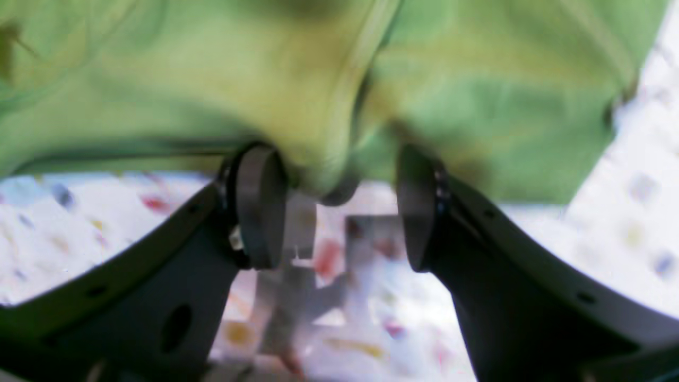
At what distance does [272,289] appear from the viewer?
153mm

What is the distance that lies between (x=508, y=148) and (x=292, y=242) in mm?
105

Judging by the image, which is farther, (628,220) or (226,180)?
(628,220)

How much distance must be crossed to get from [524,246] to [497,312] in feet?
0.05

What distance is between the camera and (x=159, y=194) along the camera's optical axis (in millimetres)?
139

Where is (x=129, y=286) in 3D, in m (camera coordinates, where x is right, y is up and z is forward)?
(-0.041, -0.018, 0.055)

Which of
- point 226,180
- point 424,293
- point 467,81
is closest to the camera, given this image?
point 226,180

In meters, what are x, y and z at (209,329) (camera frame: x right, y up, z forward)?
(-0.037, -0.039, 0.082)

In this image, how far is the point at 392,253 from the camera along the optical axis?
141 millimetres

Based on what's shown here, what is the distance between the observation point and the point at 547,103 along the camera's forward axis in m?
0.10

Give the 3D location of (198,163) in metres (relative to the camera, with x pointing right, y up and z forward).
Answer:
(-0.064, 0.012, 0.130)

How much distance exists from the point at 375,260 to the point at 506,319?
8.1 cm

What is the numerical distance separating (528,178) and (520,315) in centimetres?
7.0

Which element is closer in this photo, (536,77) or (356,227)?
(536,77)

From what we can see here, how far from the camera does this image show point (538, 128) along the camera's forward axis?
107 millimetres

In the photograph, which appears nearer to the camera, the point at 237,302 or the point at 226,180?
the point at 226,180

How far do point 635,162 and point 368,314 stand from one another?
13.4 cm

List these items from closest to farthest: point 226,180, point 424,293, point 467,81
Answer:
point 226,180
point 467,81
point 424,293

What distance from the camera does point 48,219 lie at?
17.1cm

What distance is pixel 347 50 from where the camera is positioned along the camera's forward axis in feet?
0.36

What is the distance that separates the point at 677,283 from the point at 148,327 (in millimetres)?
197

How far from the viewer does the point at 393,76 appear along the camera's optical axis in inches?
4.26

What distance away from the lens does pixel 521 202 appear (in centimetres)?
11.5
